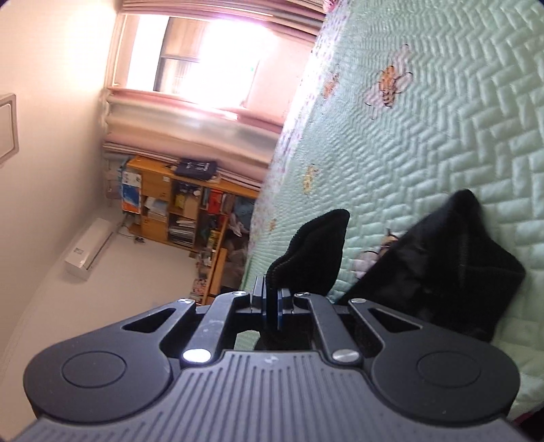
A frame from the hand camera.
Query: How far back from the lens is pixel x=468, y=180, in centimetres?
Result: 16.9 cm.
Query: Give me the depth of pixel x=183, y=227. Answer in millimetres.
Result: 2833 mm.
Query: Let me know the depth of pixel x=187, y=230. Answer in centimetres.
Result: 284.5 cm.
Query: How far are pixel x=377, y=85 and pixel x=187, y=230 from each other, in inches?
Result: 108.1 in.
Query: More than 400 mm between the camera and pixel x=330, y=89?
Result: Yes.
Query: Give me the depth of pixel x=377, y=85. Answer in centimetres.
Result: 38.7 cm.
